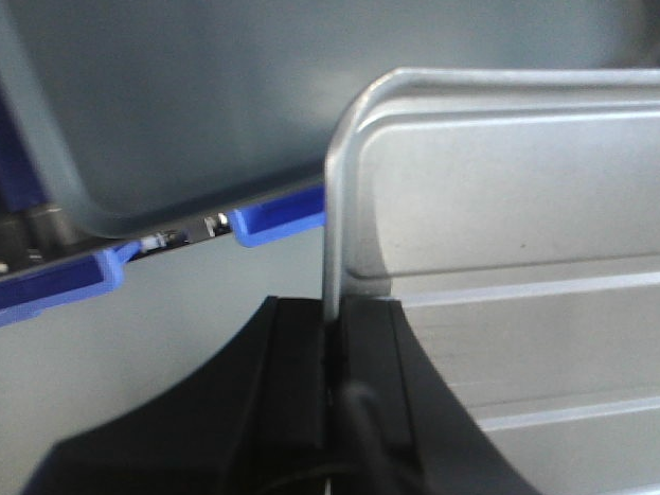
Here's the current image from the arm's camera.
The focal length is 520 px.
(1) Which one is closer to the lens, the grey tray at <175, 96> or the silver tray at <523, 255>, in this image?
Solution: the silver tray
